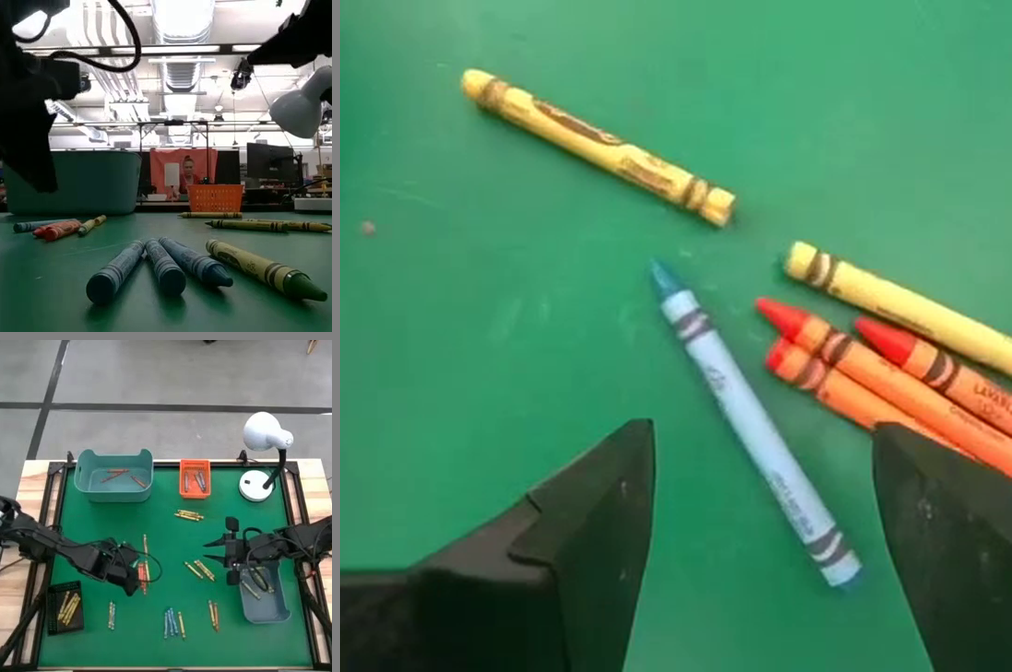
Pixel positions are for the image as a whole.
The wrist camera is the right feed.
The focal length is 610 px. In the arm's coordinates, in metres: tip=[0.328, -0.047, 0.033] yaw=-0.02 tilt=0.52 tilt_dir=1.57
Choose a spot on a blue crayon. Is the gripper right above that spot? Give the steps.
Blue crayon: at (753, 428)
Where the gripper would land: (756, 446)
Error right in the image: about 0.000 m
Error up in the image: about 0.004 m
Image right, in the arm's axes = (cos(yaw), sin(yaw)) = (cos(-0.02), sin(-0.02)) = (1.000, -0.020)
Image up, in the arm's axes = (-sin(yaw), cos(yaw)) = (0.020, 1.000)
Move = error right * image right + error up * image up = 0.000 * (1.000, -0.020) + 0.004 * (0.020, 1.000) = (0.000, 0.004) m
Target = tip + move = (0.328, -0.047) + (0.000, 0.004) = (0.328, -0.043) m
Length of the move = sqrt(0.000^2 + 0.004^2) = 0.004 m
Lined up (within 0.02 m)? 0.004 < 0.02, so yes
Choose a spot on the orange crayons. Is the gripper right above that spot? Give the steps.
Orange crayons: at (958, 420)
Where the gripper would land: (756, 446)
Error right in the image: about 0.047 m
Error up in the image: about 0.006 m
Image right, in the arm's axes = (cos(yaw), sin(yaw)) = (cos(-0.02), sin(-0.02)) = (1.000, -0.020)
Image up, in the arm's axes = (-sin(yaw), cos(yaw)) = (0.020, 1.000)
Move = error right * image right + error up * image up = 0.047 * (1.000, -0.020) + 0.006 * (0.020, 1.000) = (0.047, 0.005) m
Target = tip + move = (0.328, -0.047) + (0.047, 0.005) = (0.375, -0.042) m
Length of the move = sqrt(0.047^2 + 0.005^2) = 0.047 m
Lined up (within 0.02 m)? 0.047 >= 0.02, so no
